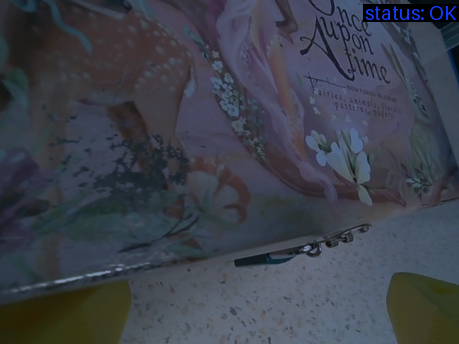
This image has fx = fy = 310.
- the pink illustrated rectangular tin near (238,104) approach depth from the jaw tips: 21 millimetres
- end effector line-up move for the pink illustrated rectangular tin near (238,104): 6 millimetres to the left, 51 millimetres up
